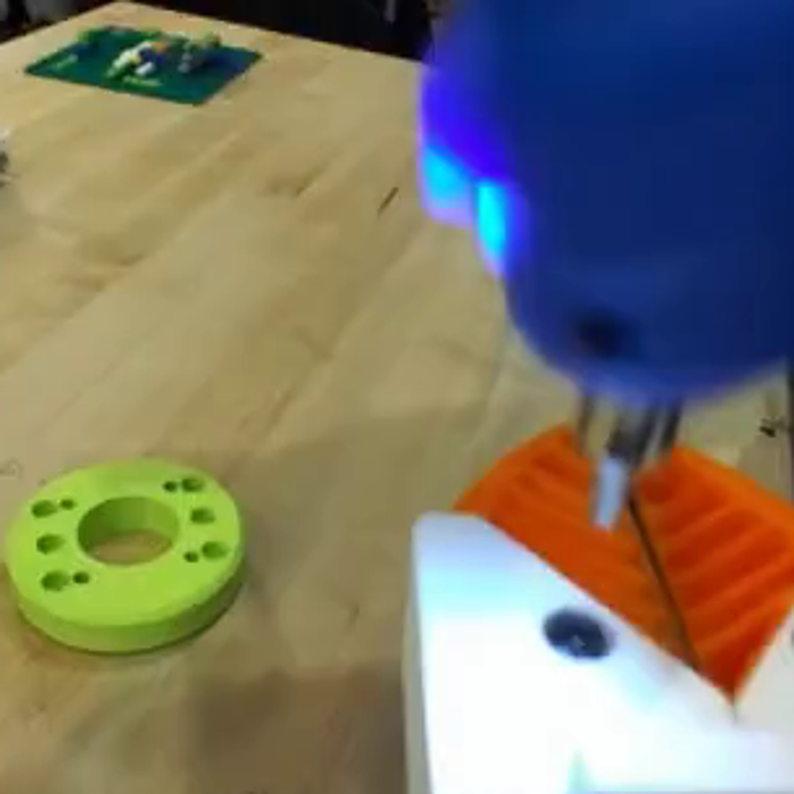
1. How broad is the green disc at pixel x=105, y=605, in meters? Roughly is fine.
around 0.09 meters
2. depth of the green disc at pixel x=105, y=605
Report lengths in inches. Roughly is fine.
around 14 inches
